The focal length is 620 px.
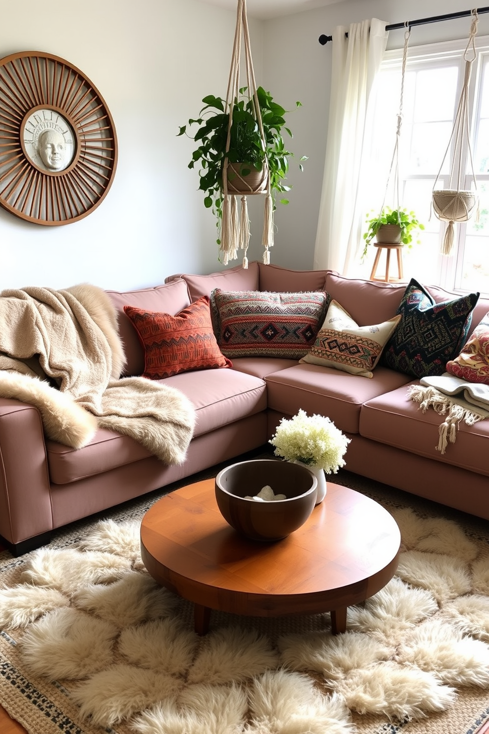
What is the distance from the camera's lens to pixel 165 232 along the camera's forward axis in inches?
158

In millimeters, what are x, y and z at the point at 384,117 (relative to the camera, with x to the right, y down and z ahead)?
(888, -1577, 3947)

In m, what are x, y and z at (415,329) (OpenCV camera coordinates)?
(0.86, -0.19, 3.14)

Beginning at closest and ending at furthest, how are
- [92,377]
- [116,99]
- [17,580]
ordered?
[17,580] → [92,377] → [116,99]

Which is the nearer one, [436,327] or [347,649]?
[347,649]

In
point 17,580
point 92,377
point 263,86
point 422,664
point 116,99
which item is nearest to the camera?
point 422,664

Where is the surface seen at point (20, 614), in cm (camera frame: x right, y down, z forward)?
(-72, 80, 202)

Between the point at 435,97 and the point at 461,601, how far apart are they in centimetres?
293

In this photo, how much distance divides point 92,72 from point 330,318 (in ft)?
6.12

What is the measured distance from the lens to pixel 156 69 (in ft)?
12.2

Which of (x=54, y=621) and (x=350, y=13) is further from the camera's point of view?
(x=350, y=13)

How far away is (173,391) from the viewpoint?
9.36 ft

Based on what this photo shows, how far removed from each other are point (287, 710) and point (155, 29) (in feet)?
11.8

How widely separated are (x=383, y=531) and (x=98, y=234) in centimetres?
243

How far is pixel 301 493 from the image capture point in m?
2.01

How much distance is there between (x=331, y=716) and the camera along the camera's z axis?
164 cm

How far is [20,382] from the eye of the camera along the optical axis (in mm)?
2398

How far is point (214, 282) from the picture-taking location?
12.3ft

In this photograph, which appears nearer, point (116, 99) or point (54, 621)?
point (54, 621)

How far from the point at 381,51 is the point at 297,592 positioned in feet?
10.7

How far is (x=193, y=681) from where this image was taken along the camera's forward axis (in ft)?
5.76

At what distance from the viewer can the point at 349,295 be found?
11.8ft

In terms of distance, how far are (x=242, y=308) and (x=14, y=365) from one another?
4.48 ft
